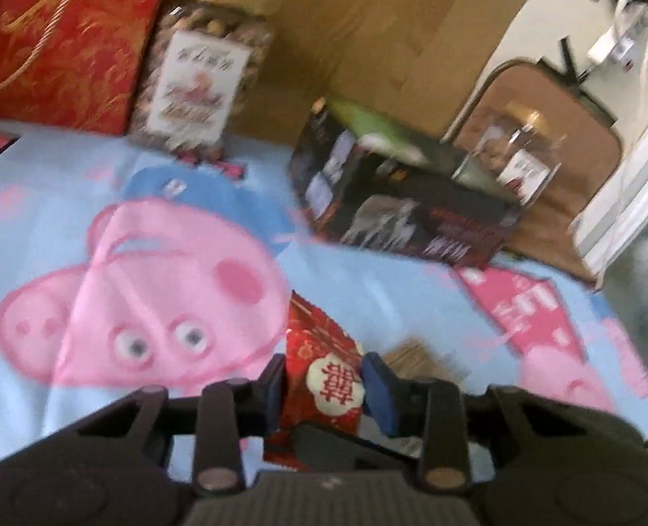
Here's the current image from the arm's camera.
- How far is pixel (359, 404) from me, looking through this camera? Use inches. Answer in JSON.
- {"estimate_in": 5.0}
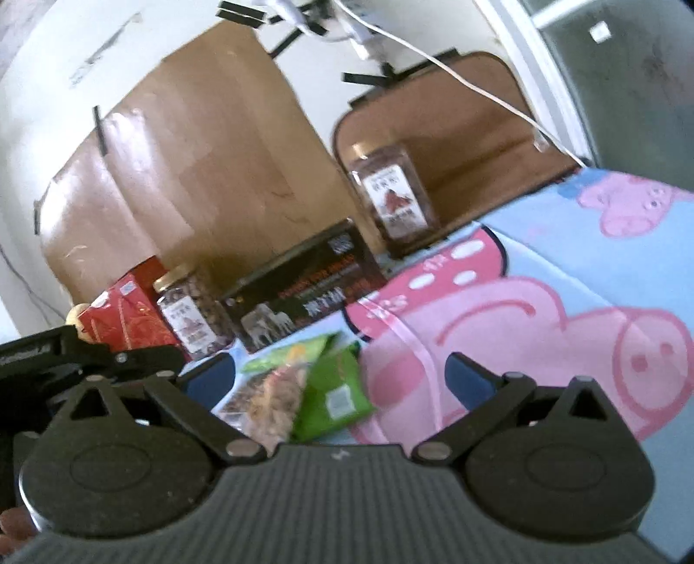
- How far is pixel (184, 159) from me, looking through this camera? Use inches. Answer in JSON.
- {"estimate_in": 20.0}
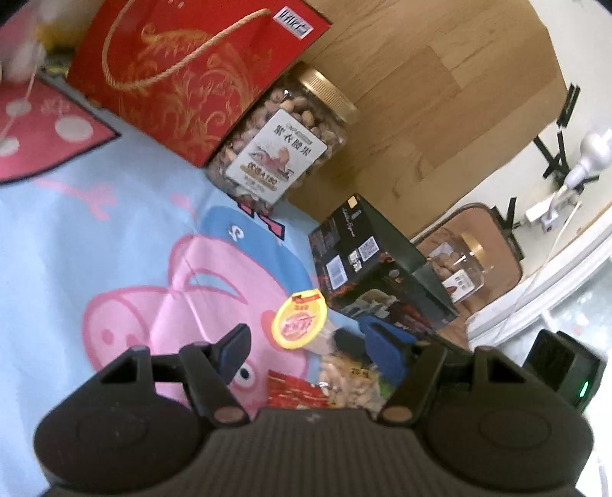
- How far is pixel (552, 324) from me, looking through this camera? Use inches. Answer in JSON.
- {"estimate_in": 20.4}
